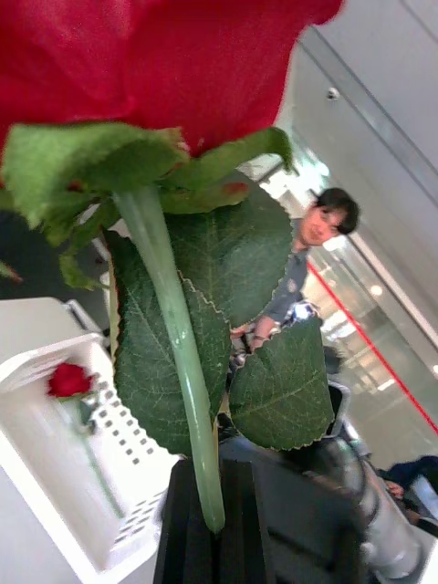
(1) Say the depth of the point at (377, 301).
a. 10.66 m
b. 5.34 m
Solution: b
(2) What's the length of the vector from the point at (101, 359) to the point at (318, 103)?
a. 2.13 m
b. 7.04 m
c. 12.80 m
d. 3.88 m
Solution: d
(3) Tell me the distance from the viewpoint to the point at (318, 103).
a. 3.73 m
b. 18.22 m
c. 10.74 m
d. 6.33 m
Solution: a
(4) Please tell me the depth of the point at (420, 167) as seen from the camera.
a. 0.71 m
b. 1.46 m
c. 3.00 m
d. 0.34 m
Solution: c
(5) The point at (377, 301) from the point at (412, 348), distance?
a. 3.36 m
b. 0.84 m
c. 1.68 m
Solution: b
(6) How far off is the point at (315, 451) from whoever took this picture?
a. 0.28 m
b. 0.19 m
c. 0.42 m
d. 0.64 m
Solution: a
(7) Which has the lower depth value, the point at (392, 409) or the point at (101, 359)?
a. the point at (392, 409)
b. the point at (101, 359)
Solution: b
